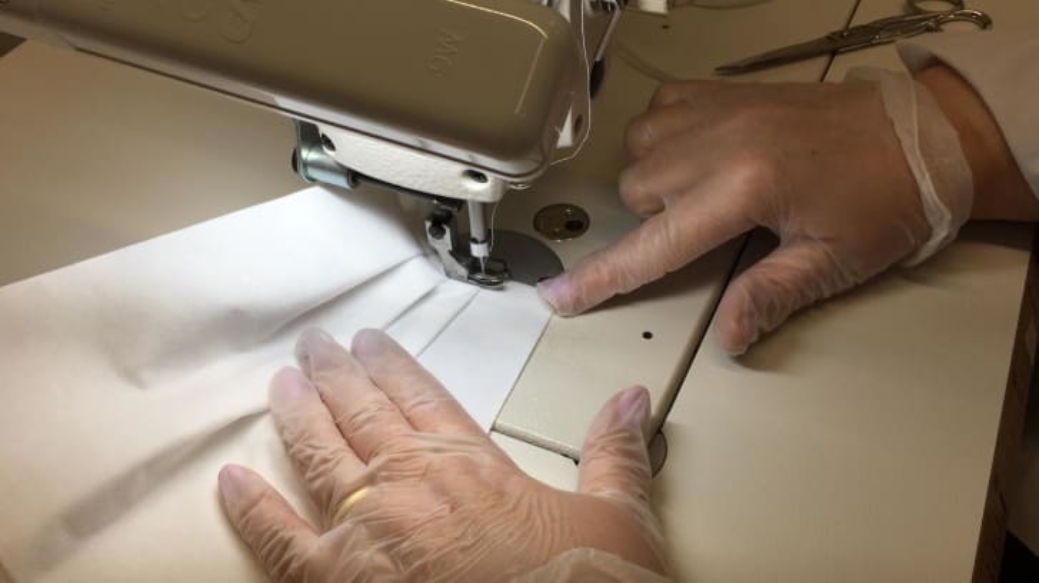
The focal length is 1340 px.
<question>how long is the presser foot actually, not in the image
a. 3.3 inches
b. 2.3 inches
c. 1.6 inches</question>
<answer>c. 1.6 inches</answer>
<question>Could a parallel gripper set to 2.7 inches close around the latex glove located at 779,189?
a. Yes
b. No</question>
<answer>b. No</answer>
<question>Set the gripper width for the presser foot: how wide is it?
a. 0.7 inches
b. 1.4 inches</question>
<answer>a. 0.7 inches</answer>
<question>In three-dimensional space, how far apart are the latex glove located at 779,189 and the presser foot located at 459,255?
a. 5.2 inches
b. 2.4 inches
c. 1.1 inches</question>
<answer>a. 5.2 inches</answer>
